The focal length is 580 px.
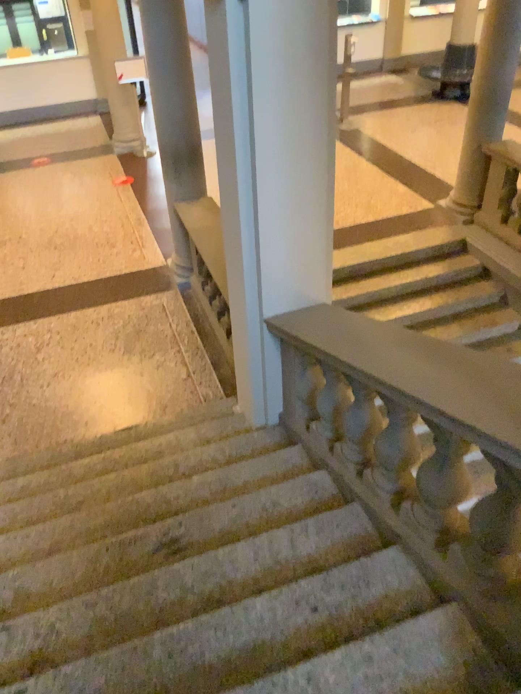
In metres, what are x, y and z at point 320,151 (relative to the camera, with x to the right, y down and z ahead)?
(0.28, -0.85, 2.60)

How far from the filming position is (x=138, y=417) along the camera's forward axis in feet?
14.1

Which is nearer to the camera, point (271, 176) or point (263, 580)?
point (263, 580)

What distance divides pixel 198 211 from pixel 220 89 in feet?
8.20

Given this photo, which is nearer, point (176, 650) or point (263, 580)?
point (176, 650)

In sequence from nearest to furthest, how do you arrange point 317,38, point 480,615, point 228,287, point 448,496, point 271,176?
point 480,615 → point 448,496 → point 317,38 → point 271,176 → point 228,287

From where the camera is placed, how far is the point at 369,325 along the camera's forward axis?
2566mm

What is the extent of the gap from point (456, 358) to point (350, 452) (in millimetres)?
920

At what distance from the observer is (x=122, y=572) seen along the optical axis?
2445 millimetres

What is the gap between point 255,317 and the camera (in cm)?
306

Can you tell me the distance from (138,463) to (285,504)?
115cm

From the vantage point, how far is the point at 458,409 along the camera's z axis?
1.57 m

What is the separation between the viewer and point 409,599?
1996 mm

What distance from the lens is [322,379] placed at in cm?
301

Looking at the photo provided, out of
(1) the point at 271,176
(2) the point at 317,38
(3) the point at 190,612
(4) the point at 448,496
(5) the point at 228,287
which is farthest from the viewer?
(5) the point at 228,287

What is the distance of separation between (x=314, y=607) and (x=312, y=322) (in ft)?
4.05

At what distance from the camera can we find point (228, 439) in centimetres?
364

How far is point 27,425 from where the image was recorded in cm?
432

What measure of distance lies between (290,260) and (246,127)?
0.69 meters

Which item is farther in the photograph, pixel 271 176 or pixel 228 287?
pixel 228 287

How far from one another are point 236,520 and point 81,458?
151 cm

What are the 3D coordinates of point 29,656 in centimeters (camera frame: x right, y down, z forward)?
(-82, 113, 205)

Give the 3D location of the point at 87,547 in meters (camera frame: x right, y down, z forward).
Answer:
(-0.80, 0.97, 2.68)
